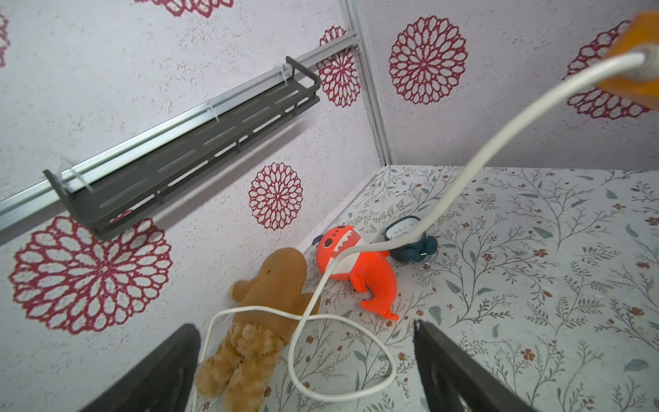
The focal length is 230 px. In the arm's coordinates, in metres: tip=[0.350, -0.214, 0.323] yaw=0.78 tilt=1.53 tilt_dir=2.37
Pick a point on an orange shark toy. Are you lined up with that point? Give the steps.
Orange shark toy: pixel (365, 268)
Where the gripper would land if it went straight down: below the image
Error right in the image ≈ -0.002 m
Error up in the image ≈ 0.276 m
Image right, in the arm's axes = (cos(yaw), sin(yaw)) = (cos(0.78), sin(0.78)) = (0.711, 0.703)
Image up, in the arm's axes = (-sin(yaw), cos(yaw)) = (-0.703, 0.711)
Move = error right × image right + error up × image up = -0.002 × (0.711, 0.703) + 0.276 × (-0.703, 0.711) = (-0.195, 0.195) m
Target = tip + move = (0.350, -0.214) + (-0.195, 0.195) = (0.155, -0.019) m
Length of the move = √((-0.195)² + 0.195²) = 0.276 m
Lined up (within 0.02 m)? 0.276 ≥ 0.02, so no
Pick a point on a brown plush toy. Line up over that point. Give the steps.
Brown plush toy: pixel (234, 374)
Where the gripper would land if it went straight down: below the image
Error right in the image ≈ -0.267 m
Error up in the image ≈ 0.156 m
Image right, in the arm's axes = (cos(yaw), sin(yaw)) = (cos(0.78), sin(0.78)) = (0.711, 0.703)
Image up, in the arm's axes = (-sin(yaw), cos(yaw)) = (-0.703, 0.711)
Move = error right × image right + error up × image up = -0.267 × (0.711, 0.703) + 0.156 × (-0.703, 0.711) = (-0.300, -0.077) m
Target = tip + move = (0.350, -0.214) + (-0.300, -0.077) = (0.050, -0.291) m
Length of the move = √((-0.300)² + (-0.077)²) = 0.310 m
Lined up before moving (within 0.02 m)? 0.310 ≥ 0.02, so no
